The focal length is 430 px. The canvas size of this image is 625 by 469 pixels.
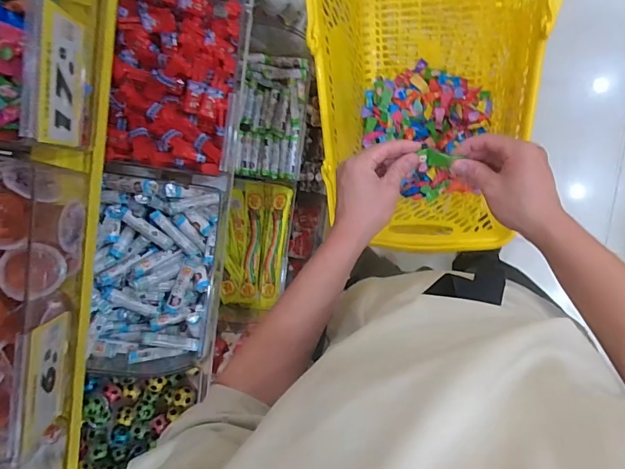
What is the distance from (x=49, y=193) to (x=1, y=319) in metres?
0.12

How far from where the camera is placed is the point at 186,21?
1.944 ft

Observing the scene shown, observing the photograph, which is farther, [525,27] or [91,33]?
[525,27]

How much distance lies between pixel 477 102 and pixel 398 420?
2.308 feet

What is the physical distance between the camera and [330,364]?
0.31 m

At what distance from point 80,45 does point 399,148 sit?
1.038 ft

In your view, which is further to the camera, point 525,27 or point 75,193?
point 525,27

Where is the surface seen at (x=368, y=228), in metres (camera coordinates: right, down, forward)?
(0.062, -0.007, 0.470)

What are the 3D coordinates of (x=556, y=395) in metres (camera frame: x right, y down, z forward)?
(0.148, 0.097, 0.252)

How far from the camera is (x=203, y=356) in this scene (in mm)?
604

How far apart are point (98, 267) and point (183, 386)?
0.718ft

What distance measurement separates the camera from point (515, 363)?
0.948 ft

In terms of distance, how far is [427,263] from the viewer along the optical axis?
4.389 feet

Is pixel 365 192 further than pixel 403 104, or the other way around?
pixel 403 104

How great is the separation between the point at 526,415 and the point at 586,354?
15.0 cm

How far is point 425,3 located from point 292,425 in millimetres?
753

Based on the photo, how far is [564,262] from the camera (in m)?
0.41

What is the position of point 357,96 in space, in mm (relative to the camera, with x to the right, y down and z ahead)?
(83, -252, 794)

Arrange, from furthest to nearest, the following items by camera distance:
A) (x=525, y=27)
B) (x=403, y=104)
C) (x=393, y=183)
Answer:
(x=403, y=104), (x=525, y=27), (x=393, y=183)

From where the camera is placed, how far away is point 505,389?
0.26m

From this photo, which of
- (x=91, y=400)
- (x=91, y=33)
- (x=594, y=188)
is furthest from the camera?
(x=594, y=188)

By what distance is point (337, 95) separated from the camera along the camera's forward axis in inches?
27.11

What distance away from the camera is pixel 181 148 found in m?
0.59
